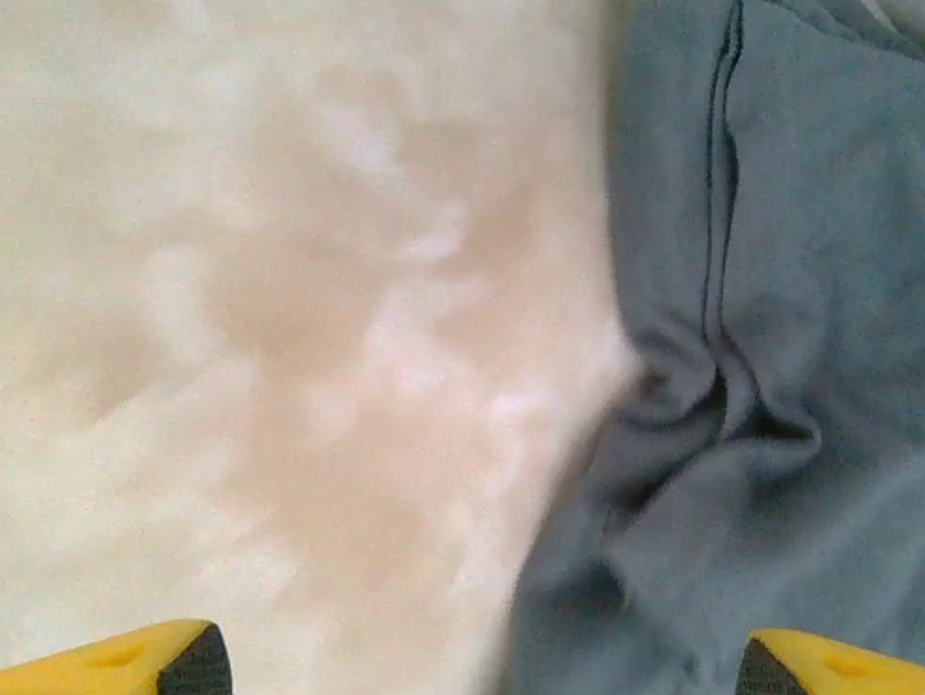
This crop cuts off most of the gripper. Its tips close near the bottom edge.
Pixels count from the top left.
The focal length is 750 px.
[request] move needed by the fingertips to reach the grey cloth at x=842, y=216, gripper frame
[reply] Right 107 mm, up 22 mm, forward 152 mm
